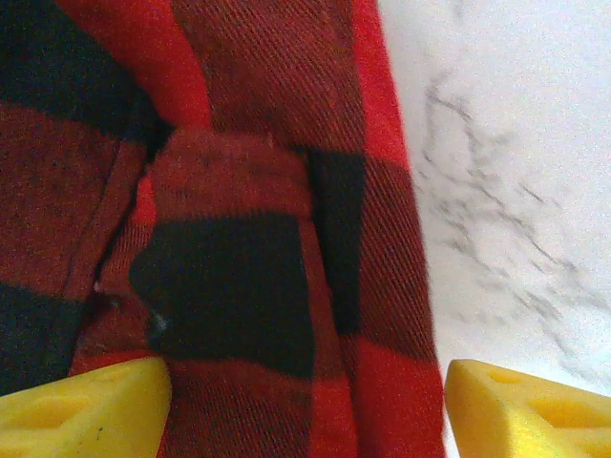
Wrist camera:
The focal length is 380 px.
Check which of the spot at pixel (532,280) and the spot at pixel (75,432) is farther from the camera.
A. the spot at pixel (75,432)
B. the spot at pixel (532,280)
B
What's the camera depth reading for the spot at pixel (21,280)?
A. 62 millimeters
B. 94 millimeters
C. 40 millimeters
B
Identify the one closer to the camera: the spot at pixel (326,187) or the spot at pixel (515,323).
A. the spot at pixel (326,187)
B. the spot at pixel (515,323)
A
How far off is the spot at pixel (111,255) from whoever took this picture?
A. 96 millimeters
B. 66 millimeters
A
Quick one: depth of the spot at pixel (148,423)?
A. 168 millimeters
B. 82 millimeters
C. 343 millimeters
B
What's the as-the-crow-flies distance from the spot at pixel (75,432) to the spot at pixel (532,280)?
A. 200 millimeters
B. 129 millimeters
B
